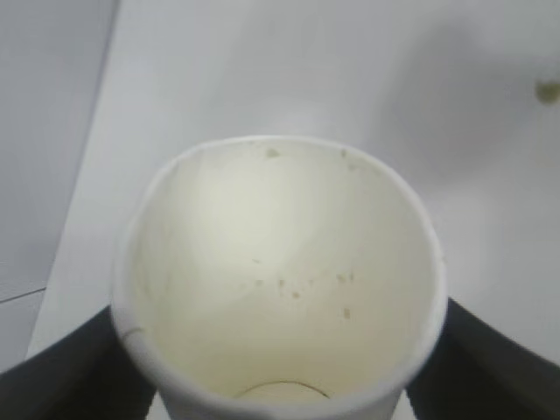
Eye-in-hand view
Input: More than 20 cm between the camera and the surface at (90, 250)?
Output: yes
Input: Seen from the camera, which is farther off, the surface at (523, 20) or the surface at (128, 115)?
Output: the surface at (128, 115)
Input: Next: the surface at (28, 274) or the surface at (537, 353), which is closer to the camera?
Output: the surface at (537, 353)
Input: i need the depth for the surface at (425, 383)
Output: 10.0 cm
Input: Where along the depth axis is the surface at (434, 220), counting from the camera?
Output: 25.2 cm
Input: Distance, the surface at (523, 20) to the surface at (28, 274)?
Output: 39.3 cm
